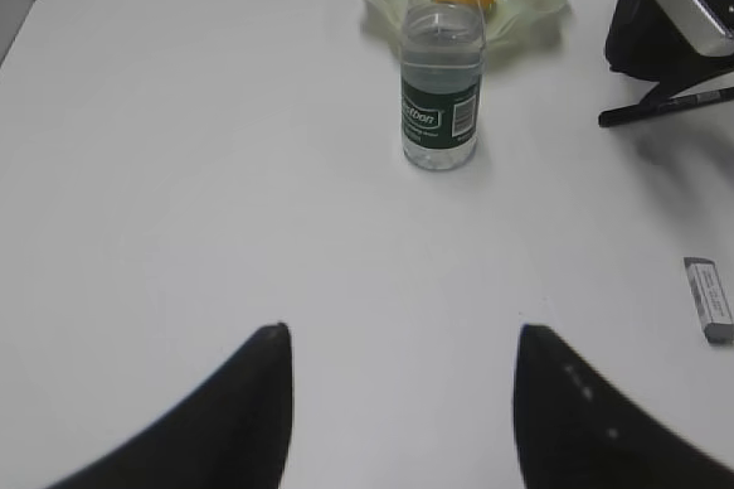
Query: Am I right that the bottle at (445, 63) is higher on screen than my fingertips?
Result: yes
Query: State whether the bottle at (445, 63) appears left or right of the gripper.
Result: right
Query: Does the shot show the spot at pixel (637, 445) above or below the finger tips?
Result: below
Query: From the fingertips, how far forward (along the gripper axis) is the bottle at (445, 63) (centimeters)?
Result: 31.3
